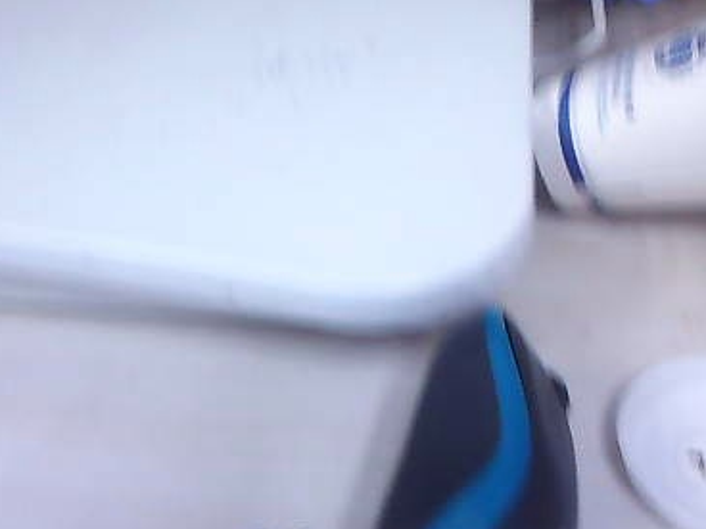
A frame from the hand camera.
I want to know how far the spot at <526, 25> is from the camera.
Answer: I'd say 366 mm.
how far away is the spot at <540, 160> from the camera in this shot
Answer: Roughly 332 mm from the viewpoint.
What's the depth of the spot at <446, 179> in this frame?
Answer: Maybe 286 mm.
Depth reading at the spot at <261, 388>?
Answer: Maybe 294 mm.
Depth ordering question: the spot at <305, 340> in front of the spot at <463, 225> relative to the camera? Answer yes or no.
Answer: no
